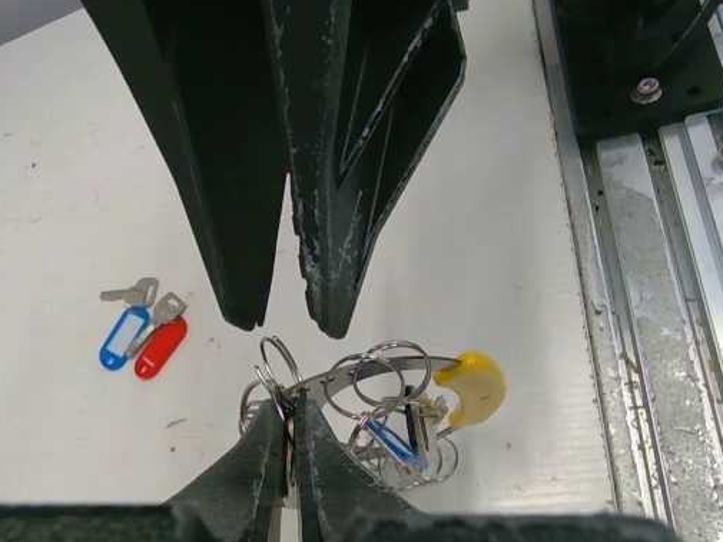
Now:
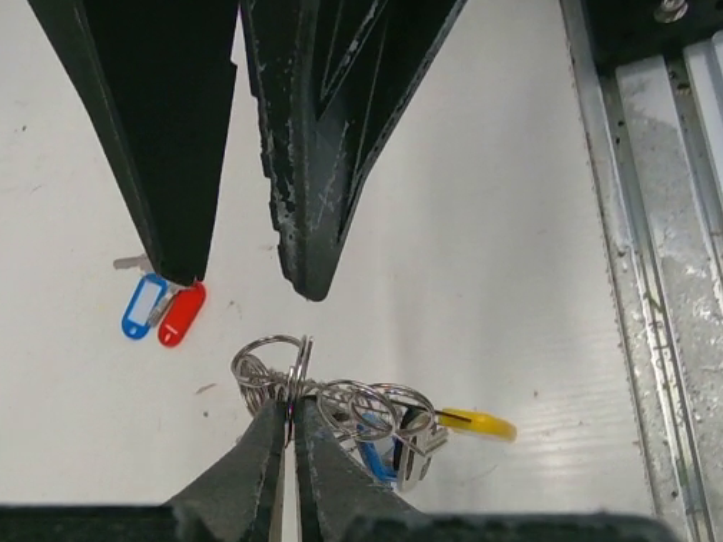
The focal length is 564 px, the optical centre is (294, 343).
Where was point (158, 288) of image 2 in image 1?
[140, 320]
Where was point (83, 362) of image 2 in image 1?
[56, 390]
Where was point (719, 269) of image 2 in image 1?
[694, 333]
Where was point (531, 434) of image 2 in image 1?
[504, 487]
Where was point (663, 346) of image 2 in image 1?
[639, 406]
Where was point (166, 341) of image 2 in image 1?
[142, 373]
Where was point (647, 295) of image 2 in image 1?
[624, 355]
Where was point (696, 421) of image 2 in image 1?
[671, 483]
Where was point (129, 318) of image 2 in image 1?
[108, 348]
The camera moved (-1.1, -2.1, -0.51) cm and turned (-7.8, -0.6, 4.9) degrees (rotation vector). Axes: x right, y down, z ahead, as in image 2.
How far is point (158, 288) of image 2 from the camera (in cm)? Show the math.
In image 1: (140, 320)
Lens distortion: small
With the camera's turn undone = (140, 320) rotated by (7.8, 0.6, -4.9) degrees = (140, 256)
Parallax in y = 256 - 288 = -32 px
Pixels from centre = 256 - 343 = -87 px
Depth = (focal length × move down - pixels from centre × move ahead) / parallax = (564 × (-2.1) - (-87) × (-0.51)) / (-32) = (-1184.4 - 44.37) / (-32) = -1228.77 / (-32) = 38.4 cm
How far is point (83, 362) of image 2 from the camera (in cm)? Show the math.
In image 1: (56, 390)
Lens distortion: small
With the camera's turn undone = (56, 390) rotated by (7.8, 0.6, -4.9) degrees = (66, 333)
Parallax in y = 333 - 362 = -29 px
Pixels from centre = 333 - 343 = -10 px
Depth = (focal length × move down - pixels from centre × move ahead) / parallax = (564 × (-2.1) - (-10) × (-0.51)) / (-29) = (-1184.4 - 5.1) / (-29) = -1189.5 / (-29) = 41.0 cm
